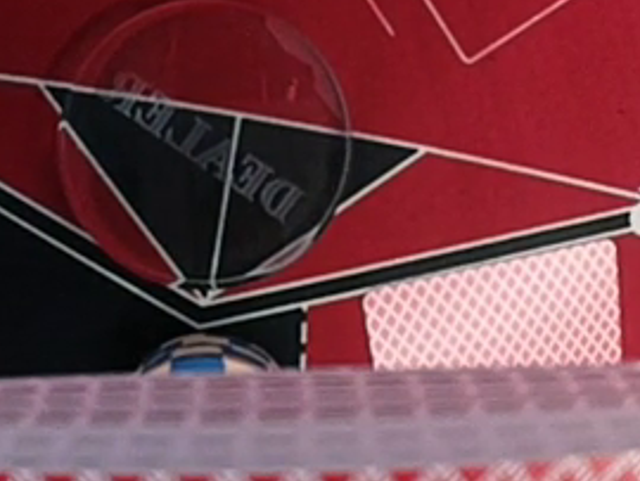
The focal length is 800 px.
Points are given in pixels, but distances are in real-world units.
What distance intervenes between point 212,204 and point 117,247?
0.022 metres

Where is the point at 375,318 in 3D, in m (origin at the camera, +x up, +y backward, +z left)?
(-0.018, -0.182, -0.013)

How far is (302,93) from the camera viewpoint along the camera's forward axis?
0.538ft

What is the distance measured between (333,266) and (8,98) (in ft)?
0.262

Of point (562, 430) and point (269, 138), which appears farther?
point (269, 138)

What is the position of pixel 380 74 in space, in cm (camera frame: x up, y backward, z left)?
(3.5, -16.8, -1.3)

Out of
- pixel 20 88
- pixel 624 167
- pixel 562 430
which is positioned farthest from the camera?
pixel 624 167

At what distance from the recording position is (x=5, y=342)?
0.173 metres

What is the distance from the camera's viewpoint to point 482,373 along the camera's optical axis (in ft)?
0.183

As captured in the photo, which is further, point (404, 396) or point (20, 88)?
point (20, 88)

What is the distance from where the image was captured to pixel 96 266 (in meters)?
0.171

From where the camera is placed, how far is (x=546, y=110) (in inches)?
6.87

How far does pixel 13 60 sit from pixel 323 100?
0.217ft

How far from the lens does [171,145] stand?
0.160 m

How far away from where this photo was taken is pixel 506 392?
5.2 centimetres

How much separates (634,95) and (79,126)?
12.5cm

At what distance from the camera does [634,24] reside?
0.172 meters
